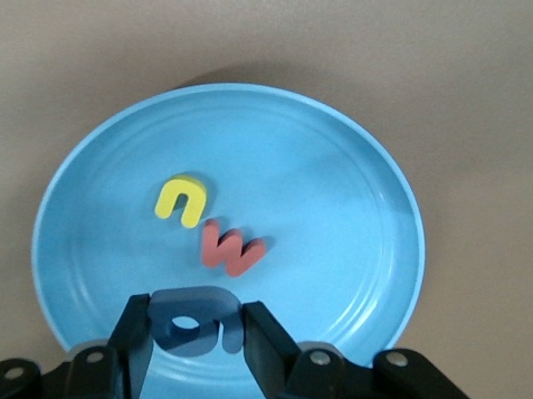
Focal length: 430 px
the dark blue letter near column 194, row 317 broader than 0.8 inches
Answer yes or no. Yes.
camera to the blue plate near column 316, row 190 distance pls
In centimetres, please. That's 22.8 centimetres.
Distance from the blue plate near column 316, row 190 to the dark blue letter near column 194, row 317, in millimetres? About 109 millimetres apart.
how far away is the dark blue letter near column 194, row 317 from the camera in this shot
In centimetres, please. About 14.3 centimetres.
